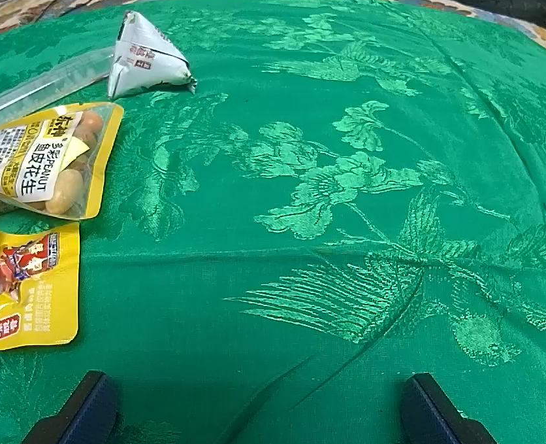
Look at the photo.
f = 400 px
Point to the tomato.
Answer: tomato not visible
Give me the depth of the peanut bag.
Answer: 14.6 centimeters
